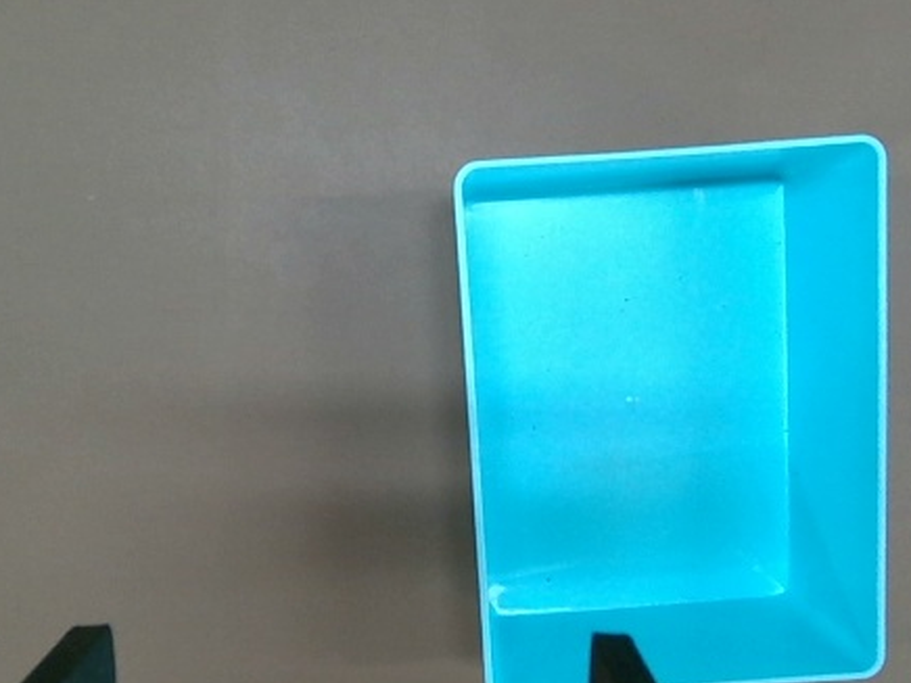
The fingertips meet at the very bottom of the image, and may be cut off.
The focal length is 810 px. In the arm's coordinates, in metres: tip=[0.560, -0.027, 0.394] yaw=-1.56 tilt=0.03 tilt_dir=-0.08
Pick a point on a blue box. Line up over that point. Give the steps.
Blue box: at (673, 308)
Where the gripper would land: (390, 395)
Error right in the image ≈ 0.195 m
Error up in the image ≈ 0.057 m
Image right, in the arm's axes = (cos(yaw), sin(yaw)) = (cos(-1.56), sin(-1.56)) = (0.011, -1.000)
Image up, in the arm's axes = (-sin(yaw), cos(yaw)) = (1.000, 0.011)
Move = error right × image right + error up × image up = 0.195 × (0.011, -1.000) + 0.057 × (1.000, 0.011) = (0.059, -0.194) m
Target = tip + move = (0.560, -0.027) + (0.059, -0.194) = (0.619, -0.221) m
Length of the move = √(0.059² + (-0.194)²) = 0.203 m
Already lined up (within 0.02 m)? 0.203 ≥ 0.02, so no
